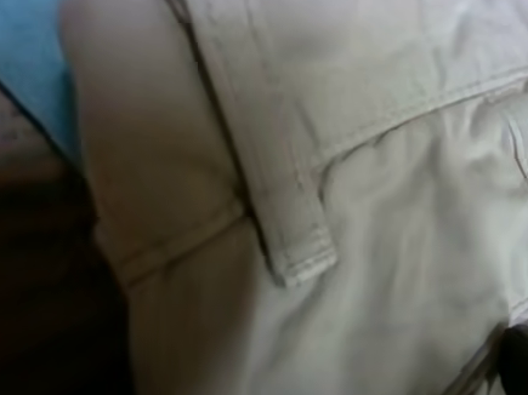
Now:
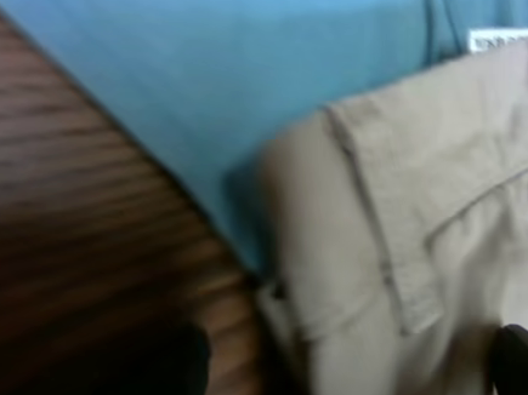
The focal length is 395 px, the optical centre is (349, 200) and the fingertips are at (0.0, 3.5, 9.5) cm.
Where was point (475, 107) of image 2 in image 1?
[409, 9]
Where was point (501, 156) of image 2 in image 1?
[441, 76]
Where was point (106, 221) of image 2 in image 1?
out of view
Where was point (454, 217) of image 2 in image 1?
[367, 142]
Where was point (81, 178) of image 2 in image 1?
out of view
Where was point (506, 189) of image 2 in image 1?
[441, 116]
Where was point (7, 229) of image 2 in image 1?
out of view
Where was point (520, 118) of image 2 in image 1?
[469, 30]
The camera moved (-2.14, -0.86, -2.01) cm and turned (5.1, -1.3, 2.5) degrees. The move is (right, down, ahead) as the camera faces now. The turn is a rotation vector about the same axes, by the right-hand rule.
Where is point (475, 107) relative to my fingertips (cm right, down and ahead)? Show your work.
In image 1: (409, 9)
Lens distortion: small
Corrected for the turn = (409, 9) rotated by (-5.1, 1.3, -2.5) degrees = (408, 48)
Disparity in x = 408 - 475 = -67 px
Pixels from centre = 408 - 349 = 59 px
Depth = (focal length · move right - pixels from centre · move ahead) / disparity = (395 · (-2.14) - 59 · (-2.01)) / (-67) = (-845.3 - (-118.59)) / (-67) = -726.71 / (-67) = 10.8 cm
Right of the camera = (x - centre x) · depth / focal length = (475 - 349) · 10.8 / 395 = 3.4 cm
Down from the camera = (y - centre y) · depth / focal length = (107 - 200) · 10.8 / 395 = -2.5 cm
From the fingertips = (right, down, depth) - fingertips = (3.4, -2.5, 10.8) - (0.0, 3.5, 9.5) = (3.4, -6.0, 1.3) cm
Between the fingers? no
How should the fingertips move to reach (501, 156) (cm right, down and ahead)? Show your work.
In image 1: (441, 76)
Lens distortion: small
Corrected for the turn = (441, 76) rotated by (-5.1, 1.3, -2.5) degrees = (444, 109)
Disparity in x = 444 - 501 = -57 px
Pixels from centre = 444 - 349 = 95 px
Depth = (focal length · move right - pixels from centre · move ahead) / disparity = (395 · (-2.14) - 95 · (-2.01)) / (-57) = (-845.3 - (-190.95)) / (-57) = -654.35 / (-57) = 11.5 cm
Right of the camera = (x - centre x) · depth / focal length = (501 - 349) · 11.5 / 395 = 4.4 cm
Down from the camera = (y - centre y) · depth / focal length = (156 - 200) · 11.5 / 395 = -1.3 cm
From the fingertips = (right, down, depth) - fingertips = (4.4, -1.3, 11.5) - (0.0, 3.5, 9.5) = (4.4, -4.8, 2.0) cm
Between the fingers? no
